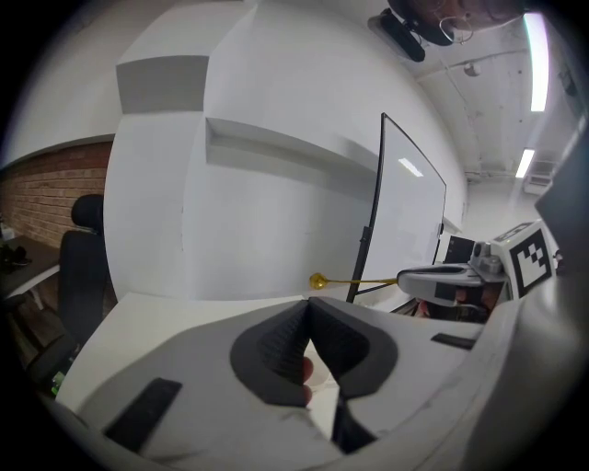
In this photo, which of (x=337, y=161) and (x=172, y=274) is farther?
(x=337, y=161)

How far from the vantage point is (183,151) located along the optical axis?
1.128 feet

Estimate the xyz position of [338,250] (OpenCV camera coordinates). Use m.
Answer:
(0.262, 0.111, 0.895)

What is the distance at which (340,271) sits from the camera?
0.944 metres

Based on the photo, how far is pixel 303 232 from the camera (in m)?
0.768

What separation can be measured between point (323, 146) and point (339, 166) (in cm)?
22.5

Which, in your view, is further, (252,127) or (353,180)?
(353,180)

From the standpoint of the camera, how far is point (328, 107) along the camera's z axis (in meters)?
0.524

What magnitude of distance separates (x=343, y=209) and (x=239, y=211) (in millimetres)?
607

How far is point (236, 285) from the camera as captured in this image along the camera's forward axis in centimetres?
67.5

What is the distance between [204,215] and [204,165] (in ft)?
0.739

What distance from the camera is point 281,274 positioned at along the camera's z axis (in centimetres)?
76.7

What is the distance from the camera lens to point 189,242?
451 mm

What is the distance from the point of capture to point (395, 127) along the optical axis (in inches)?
19.86

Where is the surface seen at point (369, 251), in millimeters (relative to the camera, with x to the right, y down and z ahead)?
(309, 77, 566)

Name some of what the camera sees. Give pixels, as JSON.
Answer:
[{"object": "spoon", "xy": [354, 281]}]

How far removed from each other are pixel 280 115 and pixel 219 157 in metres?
0.322
